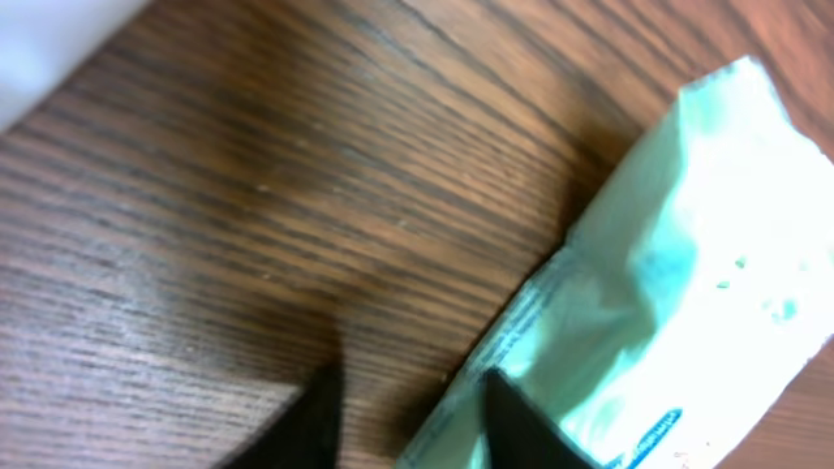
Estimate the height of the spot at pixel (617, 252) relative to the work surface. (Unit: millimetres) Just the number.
17
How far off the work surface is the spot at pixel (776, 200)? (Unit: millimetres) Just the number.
29
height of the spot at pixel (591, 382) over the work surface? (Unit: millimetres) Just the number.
27
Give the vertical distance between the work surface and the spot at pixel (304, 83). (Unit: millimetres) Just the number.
0
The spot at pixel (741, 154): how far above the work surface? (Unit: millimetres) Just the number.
26
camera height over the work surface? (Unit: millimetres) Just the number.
79
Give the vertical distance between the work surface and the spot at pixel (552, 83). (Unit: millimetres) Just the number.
0
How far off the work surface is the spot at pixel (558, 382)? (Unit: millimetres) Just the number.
22
